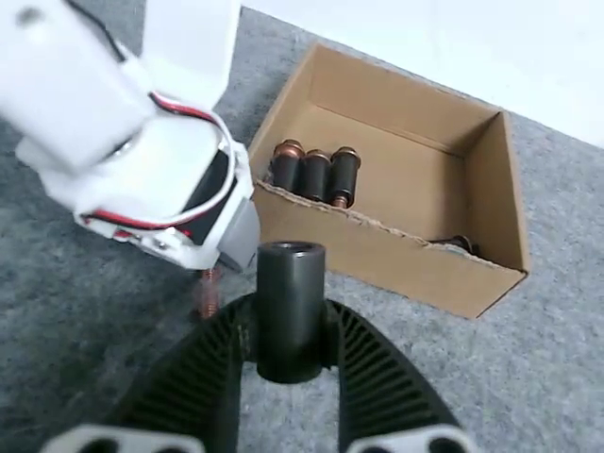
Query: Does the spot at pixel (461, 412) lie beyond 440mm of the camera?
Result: No.
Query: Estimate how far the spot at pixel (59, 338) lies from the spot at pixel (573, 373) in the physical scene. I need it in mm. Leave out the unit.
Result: 268
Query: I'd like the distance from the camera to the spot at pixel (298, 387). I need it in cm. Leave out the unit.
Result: 19.7
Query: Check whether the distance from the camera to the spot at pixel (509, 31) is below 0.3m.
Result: No.
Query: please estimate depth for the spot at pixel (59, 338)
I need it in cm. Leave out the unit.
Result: 18.4
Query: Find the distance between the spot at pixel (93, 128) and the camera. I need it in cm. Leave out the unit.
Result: 12.3
